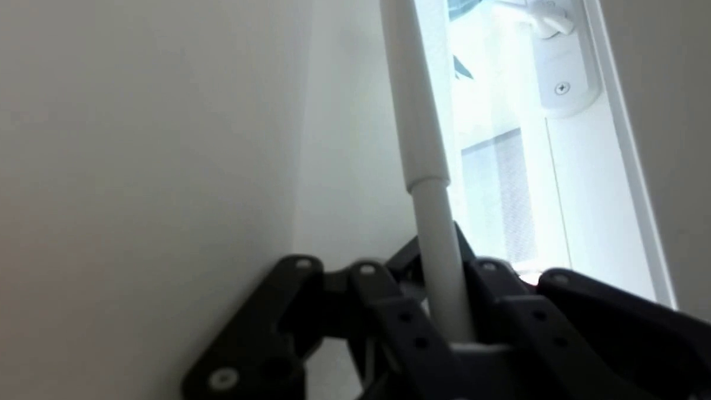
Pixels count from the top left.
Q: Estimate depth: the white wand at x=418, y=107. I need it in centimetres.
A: I'd estimate 16.2 cm.
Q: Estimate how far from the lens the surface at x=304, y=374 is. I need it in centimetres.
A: The depth is 8.9 cm.
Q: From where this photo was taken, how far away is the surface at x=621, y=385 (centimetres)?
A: Roughly 7.5 cm.
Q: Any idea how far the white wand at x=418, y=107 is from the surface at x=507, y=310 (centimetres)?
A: Approximately 8.7 cm.
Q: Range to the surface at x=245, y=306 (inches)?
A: That's 4.2 in.
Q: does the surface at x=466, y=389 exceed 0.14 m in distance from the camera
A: no
